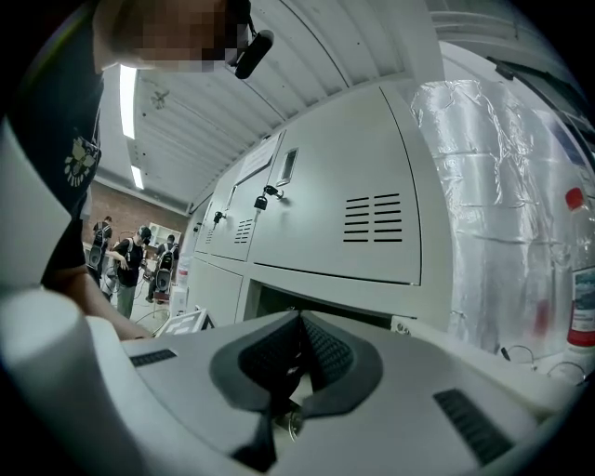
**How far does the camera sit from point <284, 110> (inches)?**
In camera coordinates, point <284, 110> has a depth of 45.6 inches.

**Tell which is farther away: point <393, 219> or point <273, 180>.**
Of point <393, 219> and point <273, 180>, the more remote from the camera is point <273, 180>.

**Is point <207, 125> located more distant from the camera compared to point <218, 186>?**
yes

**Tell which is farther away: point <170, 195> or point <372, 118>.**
Of the pair point <170, 195> and point <372, 118>, the one farther out is point <170, 195>.

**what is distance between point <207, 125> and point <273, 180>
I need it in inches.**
In the real scene, point <207, 125> and point <273, 180> are separated by 79.0 inches, point to point.

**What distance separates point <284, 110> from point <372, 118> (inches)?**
distance from point <284, 110> to point <372, 118> is roughly 59.6 inches

